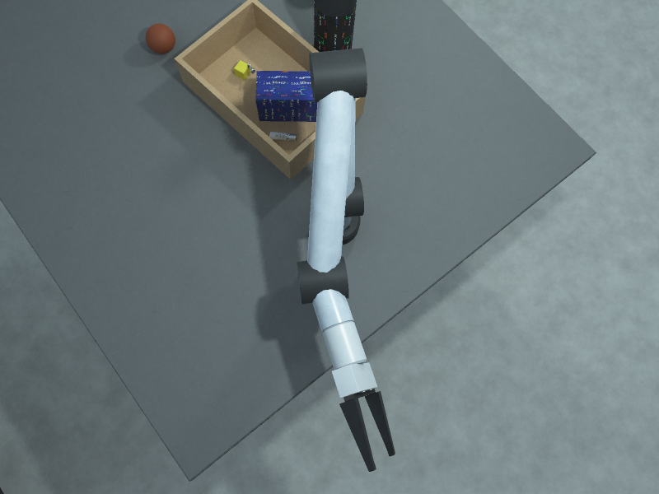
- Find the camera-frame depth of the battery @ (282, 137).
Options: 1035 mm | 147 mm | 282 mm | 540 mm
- 1035 mm
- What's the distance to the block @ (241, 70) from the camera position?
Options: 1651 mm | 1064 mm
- 1064 mm
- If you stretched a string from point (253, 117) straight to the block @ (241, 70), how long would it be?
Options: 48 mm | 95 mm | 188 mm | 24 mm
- 95 mm
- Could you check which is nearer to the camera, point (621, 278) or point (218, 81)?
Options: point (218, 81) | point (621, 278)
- point (218, 81)
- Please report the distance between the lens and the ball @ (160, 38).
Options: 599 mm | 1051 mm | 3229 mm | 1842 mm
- 1051 mm
